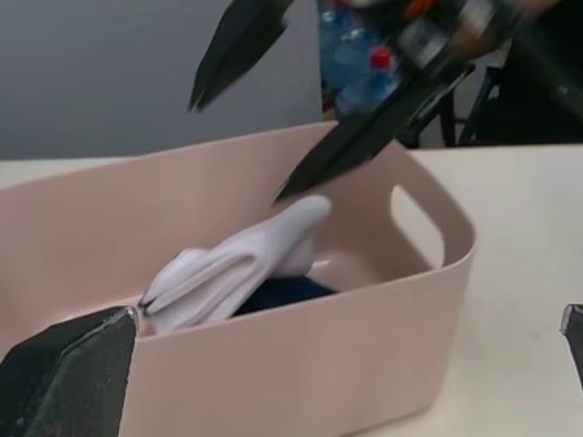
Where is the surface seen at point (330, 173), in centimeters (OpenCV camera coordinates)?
(1.5, -1.8, 25.1)

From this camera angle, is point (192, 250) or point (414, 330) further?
point (192, 250)

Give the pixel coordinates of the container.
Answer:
(265, 377)

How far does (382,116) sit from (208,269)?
0.144 m

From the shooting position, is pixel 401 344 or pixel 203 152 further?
pixel 203 152

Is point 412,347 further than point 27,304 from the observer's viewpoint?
No

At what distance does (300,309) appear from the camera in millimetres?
228

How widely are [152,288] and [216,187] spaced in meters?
0.072

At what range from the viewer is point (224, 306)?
0.329m

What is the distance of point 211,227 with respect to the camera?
0.384 metres

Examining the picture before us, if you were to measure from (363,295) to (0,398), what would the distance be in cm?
17.7

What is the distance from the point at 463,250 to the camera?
0.283 m

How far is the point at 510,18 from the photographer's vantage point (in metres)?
0.163

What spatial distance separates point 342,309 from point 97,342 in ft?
0.526

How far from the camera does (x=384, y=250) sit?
0.378 m

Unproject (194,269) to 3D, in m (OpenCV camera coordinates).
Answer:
(-0.052, 0.028, 0.336)

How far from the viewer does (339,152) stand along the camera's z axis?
24.4 cm

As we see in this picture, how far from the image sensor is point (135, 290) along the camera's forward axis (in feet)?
1.267
